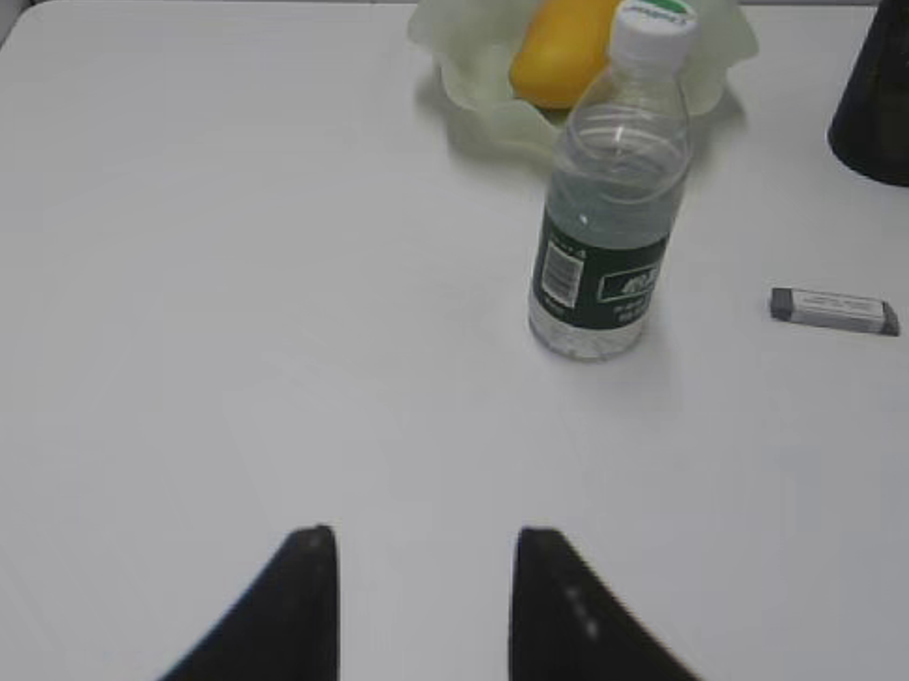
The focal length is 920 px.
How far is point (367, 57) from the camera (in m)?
0.641
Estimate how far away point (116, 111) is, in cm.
59.7
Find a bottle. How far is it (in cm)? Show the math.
Location: (616, 186)
Edge pixels: (556, 162), (682, 190)
Apparent size = sqrt((682 - 556)^2 + (190 - 162)^2) = 129 px
True size ≈ 5.4 cm
Distance from the camera = focal length * true size / apparent size = 920 * 5.4 / 129 = 38.5 cm
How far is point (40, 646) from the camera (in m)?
0.360
